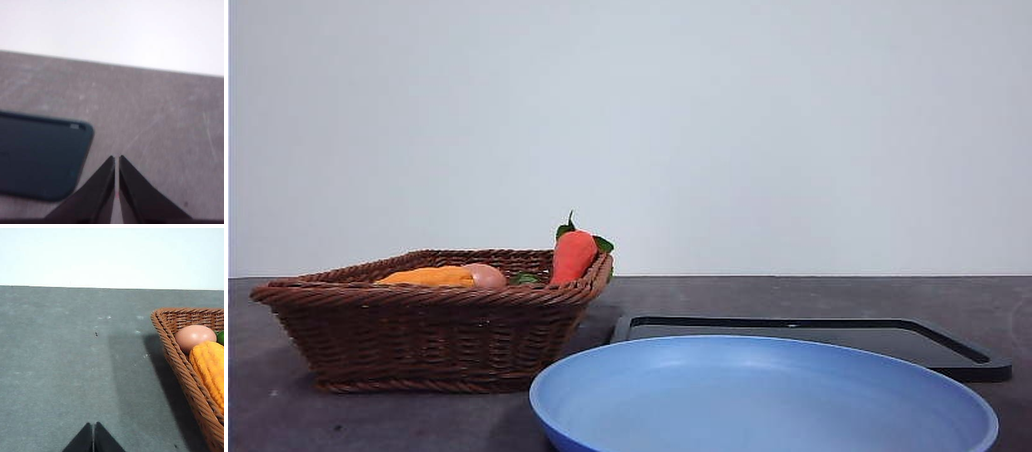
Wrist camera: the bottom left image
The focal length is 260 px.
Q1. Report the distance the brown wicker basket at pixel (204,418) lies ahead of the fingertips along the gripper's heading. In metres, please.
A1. I'd say 0.086 m.

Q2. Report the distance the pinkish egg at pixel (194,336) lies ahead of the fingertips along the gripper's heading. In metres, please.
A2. I'd say 0.269 m.

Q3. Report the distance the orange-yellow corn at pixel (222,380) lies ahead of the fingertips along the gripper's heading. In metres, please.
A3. I'd say 0.145 m.

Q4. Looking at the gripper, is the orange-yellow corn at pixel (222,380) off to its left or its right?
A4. That's right.

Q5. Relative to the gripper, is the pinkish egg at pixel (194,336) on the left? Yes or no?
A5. No

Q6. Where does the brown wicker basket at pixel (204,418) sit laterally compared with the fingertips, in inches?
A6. Maybe 3.6 in right.

